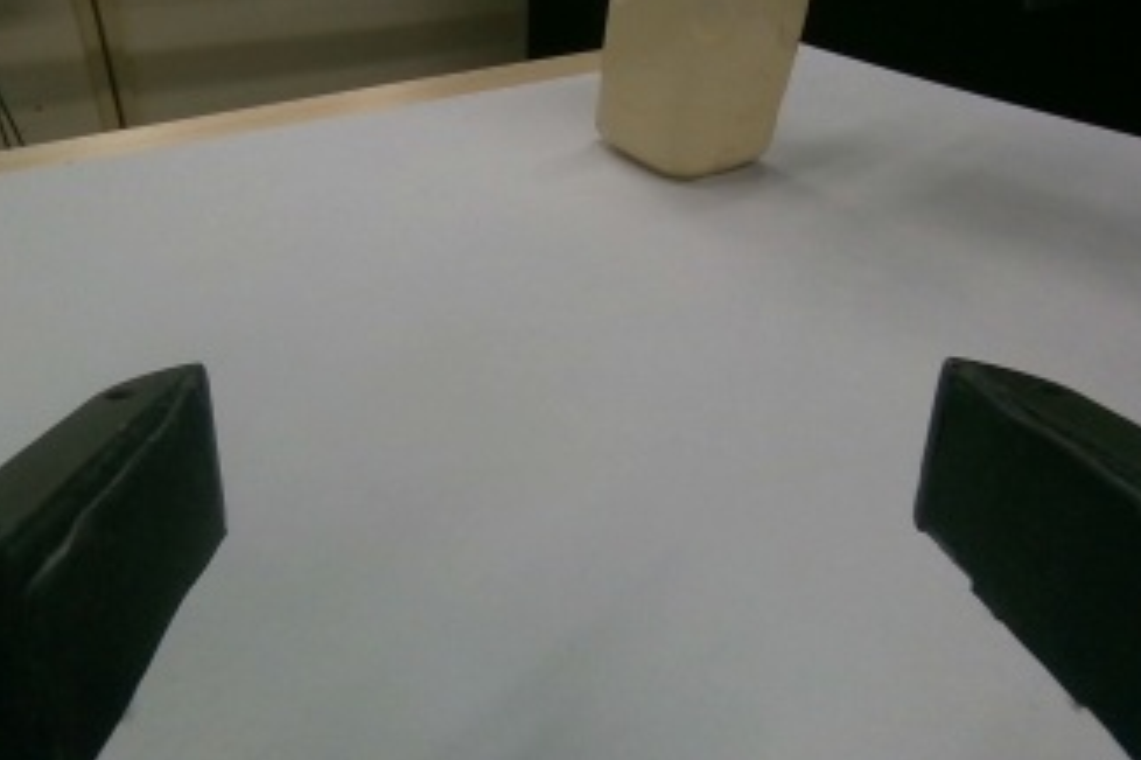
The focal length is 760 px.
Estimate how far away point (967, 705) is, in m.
0.175
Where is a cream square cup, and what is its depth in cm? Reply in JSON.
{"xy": [708, 5], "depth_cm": 35.5}
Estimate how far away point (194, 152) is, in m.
0.406
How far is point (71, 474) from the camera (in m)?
0.066
